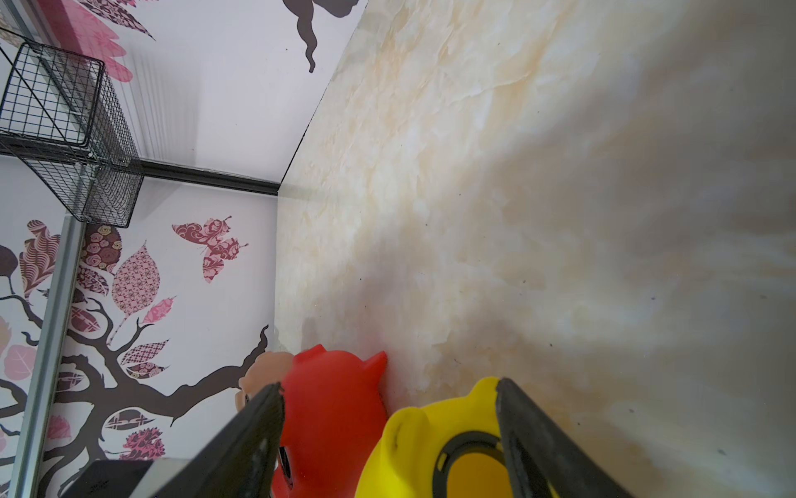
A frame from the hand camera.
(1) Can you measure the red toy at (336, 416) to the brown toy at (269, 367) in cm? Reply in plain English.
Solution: Just about 26.5 centimetres.
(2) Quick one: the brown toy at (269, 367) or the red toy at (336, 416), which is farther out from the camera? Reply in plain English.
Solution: The brown toy is further.
